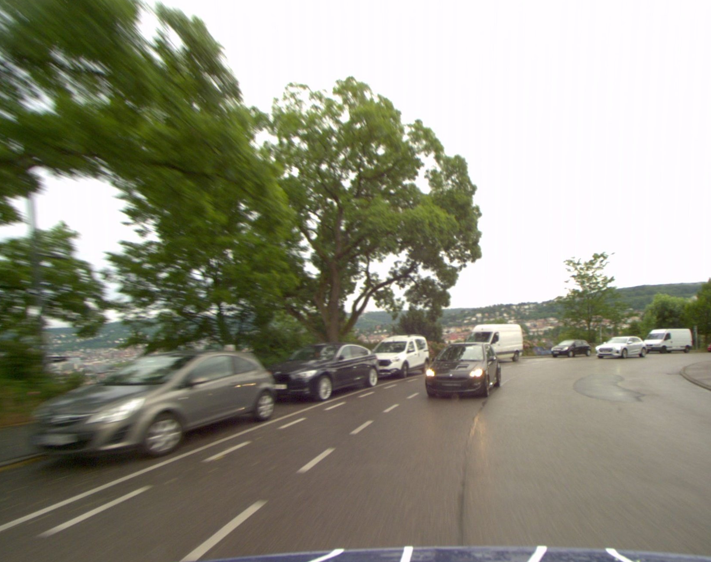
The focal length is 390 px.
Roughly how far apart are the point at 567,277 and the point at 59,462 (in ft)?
151

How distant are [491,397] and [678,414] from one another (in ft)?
13.4

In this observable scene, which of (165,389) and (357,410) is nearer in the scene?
(165,389)

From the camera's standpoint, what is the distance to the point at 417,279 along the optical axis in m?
27.1

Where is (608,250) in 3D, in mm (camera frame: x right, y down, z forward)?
(27243, -3429, 40113)

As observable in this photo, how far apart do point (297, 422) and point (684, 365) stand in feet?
62.9

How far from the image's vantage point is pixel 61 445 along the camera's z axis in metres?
5.14

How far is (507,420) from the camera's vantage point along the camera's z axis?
22.9 feet

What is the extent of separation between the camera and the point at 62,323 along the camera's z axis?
15.2m

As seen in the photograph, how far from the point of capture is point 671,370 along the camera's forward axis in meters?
15.5

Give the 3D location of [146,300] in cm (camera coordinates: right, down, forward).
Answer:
(-752, 85, 1581)

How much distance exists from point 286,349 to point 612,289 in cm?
3717

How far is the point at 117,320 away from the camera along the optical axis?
1515cm

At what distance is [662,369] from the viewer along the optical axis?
16063mm

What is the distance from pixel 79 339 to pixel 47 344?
467cm

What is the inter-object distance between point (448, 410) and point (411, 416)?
0.91 meters

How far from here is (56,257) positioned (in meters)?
12.4

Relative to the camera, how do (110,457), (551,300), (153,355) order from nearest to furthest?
(110,457), (153,355), (551,300)

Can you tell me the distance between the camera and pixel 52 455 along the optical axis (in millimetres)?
5022

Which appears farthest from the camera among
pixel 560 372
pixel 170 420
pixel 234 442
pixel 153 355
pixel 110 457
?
pixel 153 355

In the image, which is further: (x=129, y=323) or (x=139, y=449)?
(x=129, y=323)

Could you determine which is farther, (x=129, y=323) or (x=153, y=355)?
(x=153, y=355)

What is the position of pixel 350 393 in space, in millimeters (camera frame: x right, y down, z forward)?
(-132, 3637, 12463)
